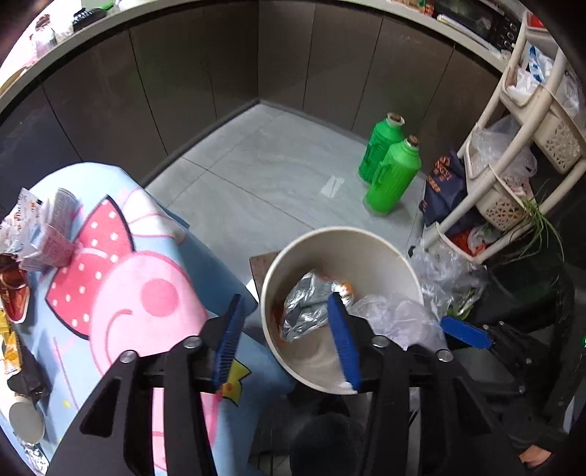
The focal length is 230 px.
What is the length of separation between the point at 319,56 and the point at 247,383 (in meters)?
1.19

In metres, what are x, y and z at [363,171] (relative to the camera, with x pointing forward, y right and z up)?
(0.892, 0.326, 0.321)

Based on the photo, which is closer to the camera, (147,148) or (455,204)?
(455,204)

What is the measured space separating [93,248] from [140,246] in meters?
0.05

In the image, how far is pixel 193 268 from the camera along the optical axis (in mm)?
197

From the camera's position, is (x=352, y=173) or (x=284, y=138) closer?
(x=352, y=173)

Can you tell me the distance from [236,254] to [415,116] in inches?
37.97

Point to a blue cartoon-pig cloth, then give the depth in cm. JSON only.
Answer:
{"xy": [147, 304], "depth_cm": 12.0}

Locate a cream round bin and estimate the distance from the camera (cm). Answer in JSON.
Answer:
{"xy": [370, 245], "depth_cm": 27.3}

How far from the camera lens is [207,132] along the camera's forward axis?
40.52 inches

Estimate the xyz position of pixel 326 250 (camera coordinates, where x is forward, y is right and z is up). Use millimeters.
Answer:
(296, 51, -5)

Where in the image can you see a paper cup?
[26,421]

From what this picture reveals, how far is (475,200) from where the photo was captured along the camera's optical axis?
435mm

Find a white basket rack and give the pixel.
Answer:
[513, 154]

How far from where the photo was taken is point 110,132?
552 mm

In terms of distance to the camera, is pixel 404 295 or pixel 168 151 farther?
pixel 168 151

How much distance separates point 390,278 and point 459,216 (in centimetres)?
44.3

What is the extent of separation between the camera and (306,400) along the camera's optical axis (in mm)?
377

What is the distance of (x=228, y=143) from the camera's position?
39.98 inches

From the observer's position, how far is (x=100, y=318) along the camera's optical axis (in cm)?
11.0

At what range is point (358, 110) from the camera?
920mm
